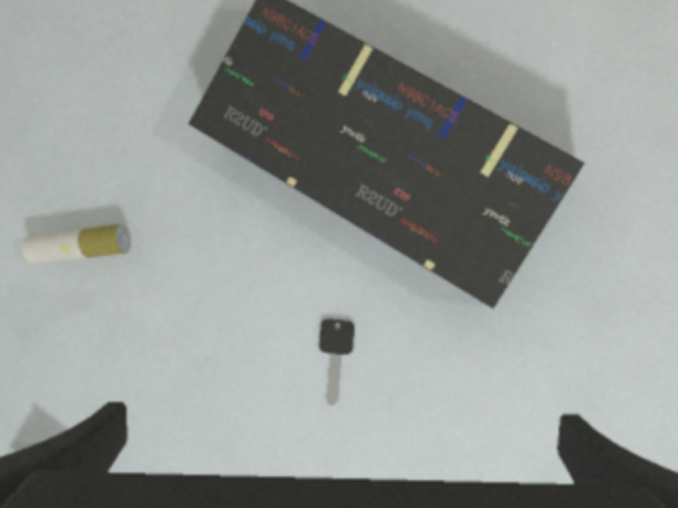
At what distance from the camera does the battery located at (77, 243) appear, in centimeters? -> Approx. 43.4 centimeters.
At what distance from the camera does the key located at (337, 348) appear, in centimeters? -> Approx. 40.8 centimeters.
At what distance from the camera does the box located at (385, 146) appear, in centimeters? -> Approx. 36.5 centimeters.
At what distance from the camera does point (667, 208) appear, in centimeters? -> Approx. 37.2 centimeters.
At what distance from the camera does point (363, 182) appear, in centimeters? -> Approx. 36.6 centimeters.
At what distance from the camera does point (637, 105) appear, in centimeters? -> Approx. 37.8 centimeters.
